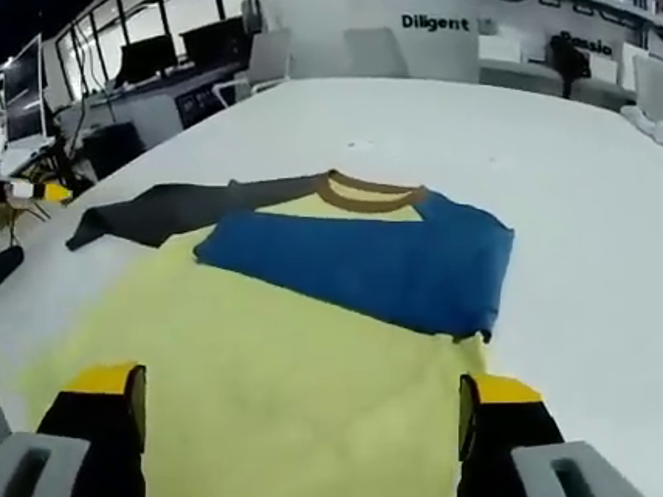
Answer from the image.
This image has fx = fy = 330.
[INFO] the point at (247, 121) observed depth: 71.6 cm
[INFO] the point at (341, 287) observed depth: 27.5 cm
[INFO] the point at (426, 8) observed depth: 193.0 cm
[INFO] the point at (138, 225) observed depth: 38.7 cm
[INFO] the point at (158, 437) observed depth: 17.5 cm
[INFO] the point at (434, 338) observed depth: 22.6 cm
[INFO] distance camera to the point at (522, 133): 51.5 cm
